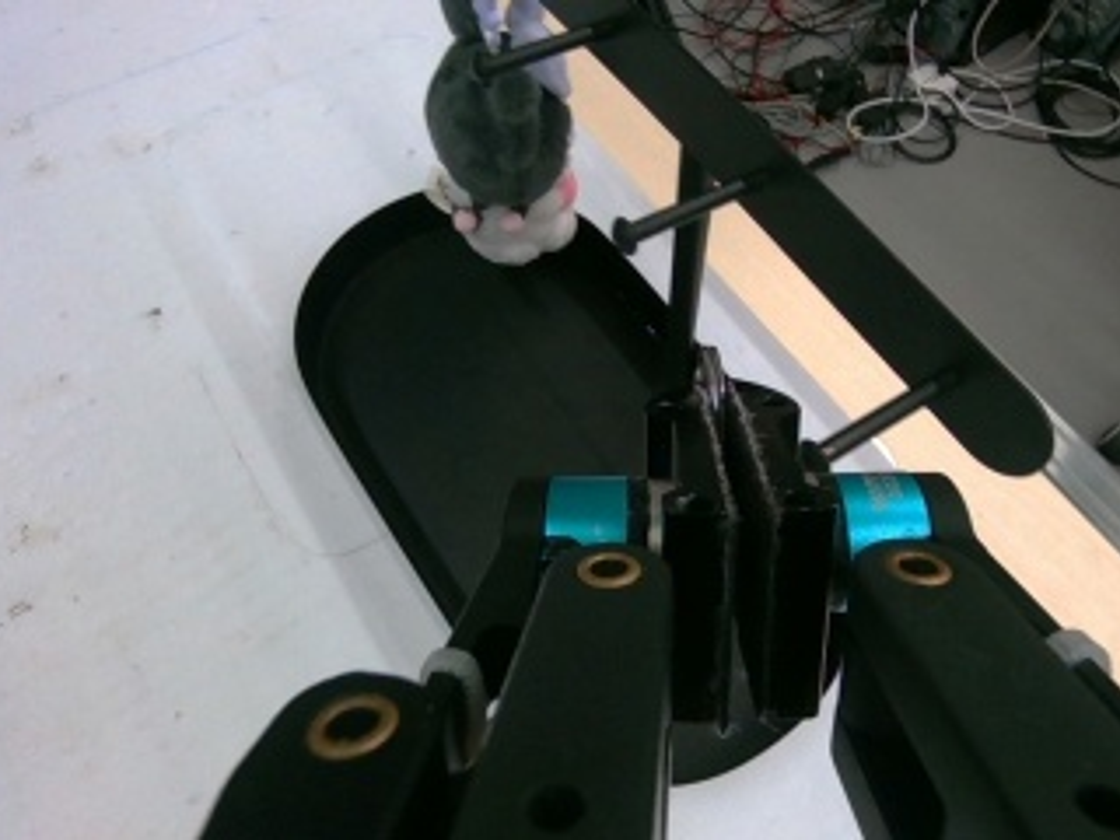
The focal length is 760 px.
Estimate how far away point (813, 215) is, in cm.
17.5
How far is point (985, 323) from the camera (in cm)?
118.2
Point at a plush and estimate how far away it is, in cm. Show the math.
Location: (505, 190)
Edges: (433, 134), (569, 129)
Span in pixels = √((569 − 433)² + (134 − 129)²) = 136 px
Real span ≈ 5.1 cm
Distance = focal length × real span / span in pixels = 760 × 5.1 / 136 = 28.5 cm
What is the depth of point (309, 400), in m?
0.354
